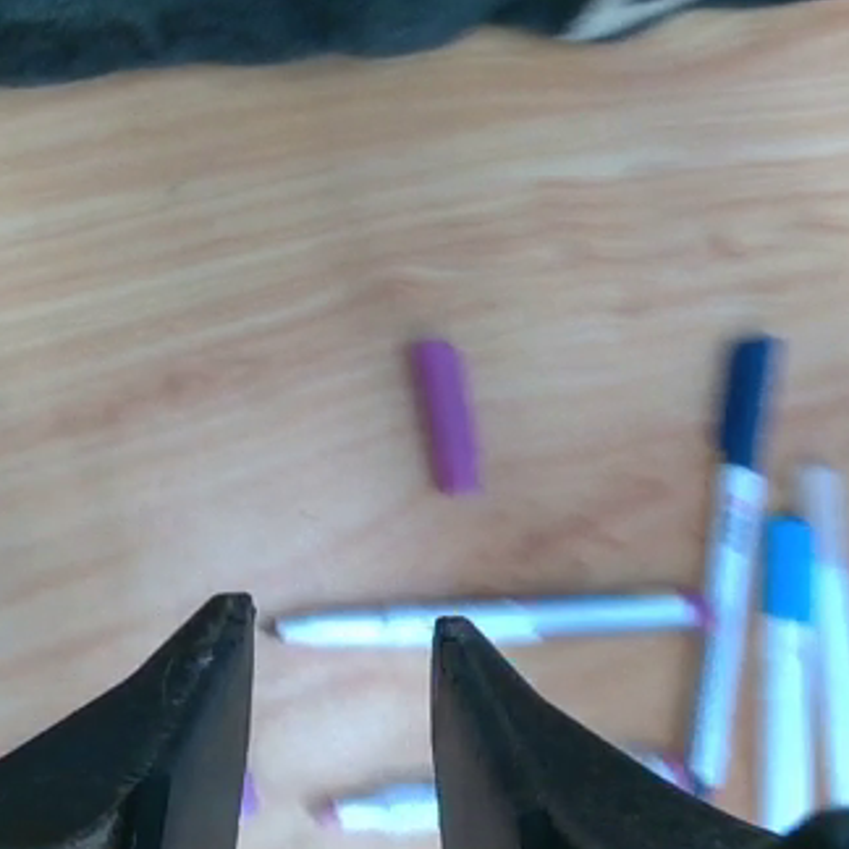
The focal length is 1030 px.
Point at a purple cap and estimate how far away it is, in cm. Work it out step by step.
Pixel: (441, 373)
Opposite edges: (432, 338), (462, 493)
Apparent span = √((462 − 432)² + (493 − 338)²) = 158 px
Real span ≈ 4.2 cm
Distance = focal length × real span / apparent span = 1030 × 4.2 / 158 = 27.4 cm
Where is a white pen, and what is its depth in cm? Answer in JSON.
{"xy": [847, 700], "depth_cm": 31.6}
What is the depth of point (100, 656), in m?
0.256
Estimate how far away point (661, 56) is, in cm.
31.0
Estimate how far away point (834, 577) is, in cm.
31.7
